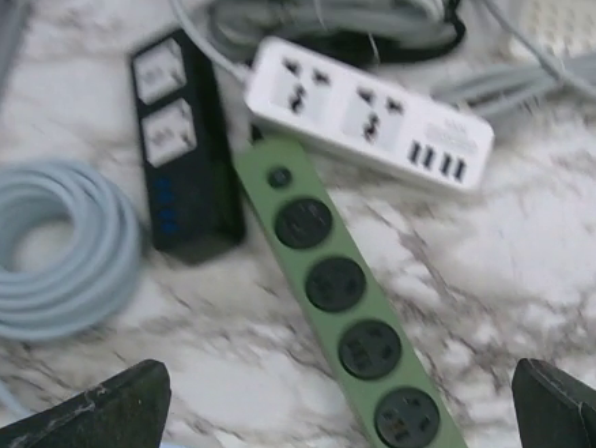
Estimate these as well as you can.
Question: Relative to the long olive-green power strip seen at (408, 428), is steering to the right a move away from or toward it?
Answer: toward

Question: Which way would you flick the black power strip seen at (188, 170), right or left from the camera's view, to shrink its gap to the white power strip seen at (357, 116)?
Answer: right

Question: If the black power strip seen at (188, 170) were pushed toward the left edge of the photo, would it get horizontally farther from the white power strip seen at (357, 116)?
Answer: yes

